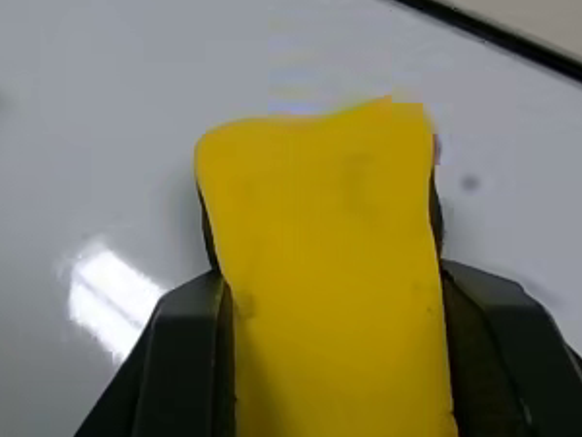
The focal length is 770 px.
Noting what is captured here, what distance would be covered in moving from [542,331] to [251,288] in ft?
0.116

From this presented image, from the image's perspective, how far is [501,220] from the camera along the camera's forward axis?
0.132m

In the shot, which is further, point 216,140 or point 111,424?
point 216,140

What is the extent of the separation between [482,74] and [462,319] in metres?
0.071

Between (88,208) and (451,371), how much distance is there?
0.076 meters

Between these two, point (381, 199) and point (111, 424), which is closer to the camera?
point (111, 424)

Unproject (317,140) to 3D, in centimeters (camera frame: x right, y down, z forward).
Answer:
(0.4, -1.1, 11.1)

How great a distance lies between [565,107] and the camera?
0.143m

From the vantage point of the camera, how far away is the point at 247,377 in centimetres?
9.1

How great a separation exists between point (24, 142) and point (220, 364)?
0.282ft

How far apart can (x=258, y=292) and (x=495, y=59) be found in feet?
0.258

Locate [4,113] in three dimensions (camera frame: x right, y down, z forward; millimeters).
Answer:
(-57, -21, 150)

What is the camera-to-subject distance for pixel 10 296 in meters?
0.131

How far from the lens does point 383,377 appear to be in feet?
0.294

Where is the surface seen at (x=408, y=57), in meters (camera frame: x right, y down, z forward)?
(0.023, -0.031, 0.150)

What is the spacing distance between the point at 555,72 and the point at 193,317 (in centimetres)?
9.5

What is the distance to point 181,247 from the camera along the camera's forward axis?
134mm

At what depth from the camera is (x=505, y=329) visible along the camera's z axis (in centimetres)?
8.2

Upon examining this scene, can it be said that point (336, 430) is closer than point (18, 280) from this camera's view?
Yes

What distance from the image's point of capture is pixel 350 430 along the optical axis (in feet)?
0.285

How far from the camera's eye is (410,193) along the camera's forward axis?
0.343 ft
